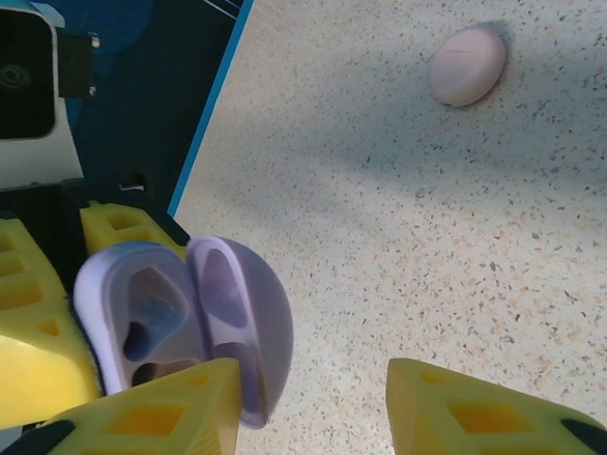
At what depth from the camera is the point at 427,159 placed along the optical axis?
0.27 meters

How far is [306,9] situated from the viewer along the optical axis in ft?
1.55

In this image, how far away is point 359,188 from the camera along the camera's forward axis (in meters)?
0.32

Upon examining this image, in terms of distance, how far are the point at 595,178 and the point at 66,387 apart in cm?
22.3

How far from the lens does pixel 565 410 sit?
65 millimetres

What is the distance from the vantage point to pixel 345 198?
0.33 meters

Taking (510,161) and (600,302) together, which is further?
(510,161)

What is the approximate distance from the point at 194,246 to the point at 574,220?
183 mm

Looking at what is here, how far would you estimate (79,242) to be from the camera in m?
0.14

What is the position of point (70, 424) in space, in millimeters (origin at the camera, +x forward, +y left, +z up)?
(63, 37, -31)

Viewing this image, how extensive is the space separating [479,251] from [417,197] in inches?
2.35

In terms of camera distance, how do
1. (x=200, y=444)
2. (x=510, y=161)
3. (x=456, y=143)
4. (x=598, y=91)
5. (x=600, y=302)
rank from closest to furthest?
(x=200, y=444)
(x=600, y=302)
(x=598, y=91)
(x=510, y=161)
(x=456, y=143)

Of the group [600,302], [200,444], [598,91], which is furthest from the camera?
[598,91]

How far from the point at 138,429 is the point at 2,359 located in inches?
1.64

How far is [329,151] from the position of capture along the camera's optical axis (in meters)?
0.36

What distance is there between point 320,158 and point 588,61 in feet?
0.70

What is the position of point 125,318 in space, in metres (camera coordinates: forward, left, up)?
(0.086, 0.038, -0.019)

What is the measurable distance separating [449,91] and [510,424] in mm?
225

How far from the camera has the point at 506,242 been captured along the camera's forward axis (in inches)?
8.48

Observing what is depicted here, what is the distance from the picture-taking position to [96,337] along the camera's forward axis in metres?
0.09

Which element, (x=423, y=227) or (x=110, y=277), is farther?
(x=423, y=227)

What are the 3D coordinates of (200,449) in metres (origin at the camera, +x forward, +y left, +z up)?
(0.064, 0.016, -0.035)

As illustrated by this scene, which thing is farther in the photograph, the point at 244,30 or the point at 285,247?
the point at 244,30
